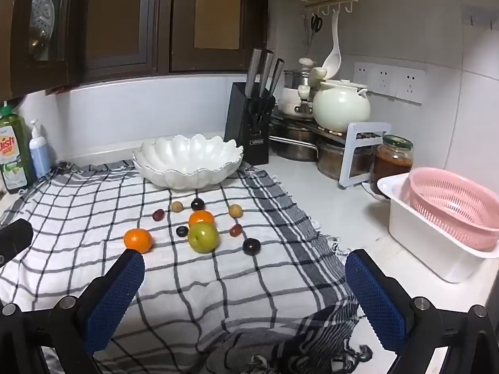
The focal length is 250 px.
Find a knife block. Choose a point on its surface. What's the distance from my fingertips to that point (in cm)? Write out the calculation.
Where the fingertips would meet: pixel (247, 245), depth ≈ 12.9 cm
Knife block: pixel (249, 114), depth ≈ 64.1 cm
Ahead = object depth − fingertip depth = 64.1 − 12.9 = 51.2 cm
Right of the fingertips ≈ 0.9 cm
Down from the fingertips ≈ -20.5 cm
Total distance = √(ahead² + right² + down²) = √(51.2² + 0.9² + (-20.5)²) = 55.2 cm
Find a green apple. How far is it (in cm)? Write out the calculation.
Position in the image: (202, 234)
Opposite edges: (198, 222), (208, 252)
Span in pixels = √((208 − 198)² + (252 − 222)²) = 32 px
Real span ≈ 4.8 cm
Distance = focal length × real span ÷ span in pixels = 250 × 4.8 ÷ 32 = 37.5 cm
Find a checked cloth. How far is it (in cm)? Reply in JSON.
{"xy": [206, 320], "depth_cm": 26.1}
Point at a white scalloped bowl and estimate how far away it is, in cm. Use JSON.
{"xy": [162, 163], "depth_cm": 67.0}
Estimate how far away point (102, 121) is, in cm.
64.5
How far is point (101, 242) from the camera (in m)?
0.367
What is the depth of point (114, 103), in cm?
64.0
